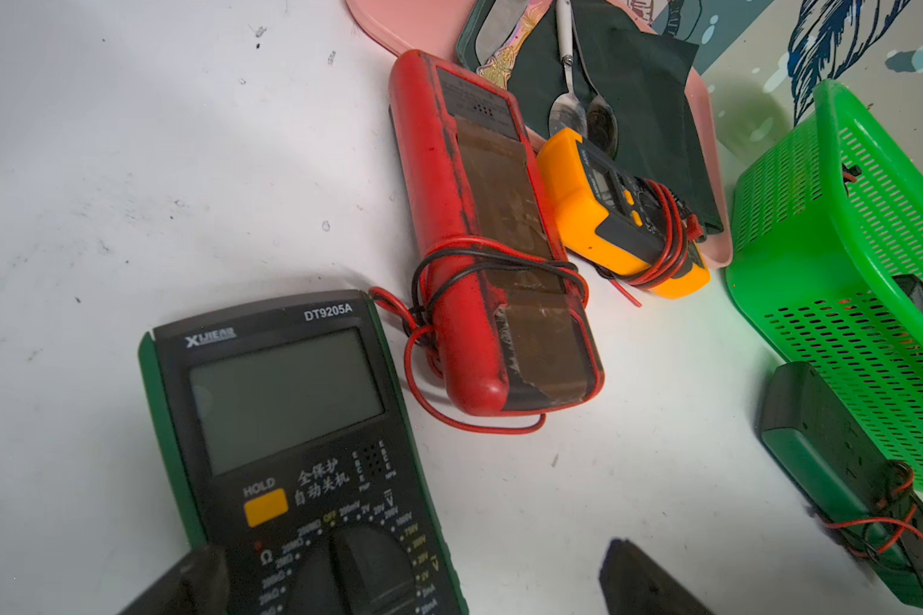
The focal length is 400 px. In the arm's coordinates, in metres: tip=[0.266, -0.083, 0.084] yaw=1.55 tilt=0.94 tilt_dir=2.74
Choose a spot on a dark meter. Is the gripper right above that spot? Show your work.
Dark meter: at (282, 426)
Going straight down, the gripper lands at: (354, 543)
Gap right in the image ≈ -0.027 m
Gap up in the image ≈ 0.035 m
Image right, in the arm's axes = (cos(yaw), sin(yaw)) = (cos(1.55), sin(1.55)) = (0.021, 1.000)
Image up, in the arm's axes = (-sin(yaw), cos(yaw)) = (-1.000, 0.021)
Move = gap right · image right + gap up · image up = -0.027 · (0.021, 1.000) + 0.035 · (-1.000, 0.021) = (-0.036, -0.026) m
Target = tip + move = (0.266, -0.083) + (-0.036, -0.026) = (0.230, -0.109) m
Length of the move = √((-0.036)² + (-0.026)²) = 0.044 m
Lined up (within 0.02 m)? 0.044 ≥ 0.02, so no
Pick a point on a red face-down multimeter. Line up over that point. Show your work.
Red face-down multimeter: at (500, 290)
Going straight down, the gripper lands at: (354, 543)
Gap right in the image ≈ 0.056 m
Gap up in the image ≈ 0.093 m
Image right, in the arm's axes = (cos(yaw), sin(yaw)) = (cos(1.55), sin(1.55)) = (0.021, 1.000)
Image up, in the arm's axes = (-sin(yaw), cos(yaw)) = (-1.000, 0.021)
Move = gap right · image right + gap up · image up = 0.056 · (0.021, 1.000) + 0.093 · (-1.000, 0.021) = (-0.092, 0.058) m
Target = tip + move = (0.266, -0.083) + (-0.092, 0.058) = (0.174, -0.025) m
Length of the move = √((-0.092)² + 0.058²) = 0.109 m
Lined up before the move (within 0.02 m)? 0.109 ≥ 0.02, so no
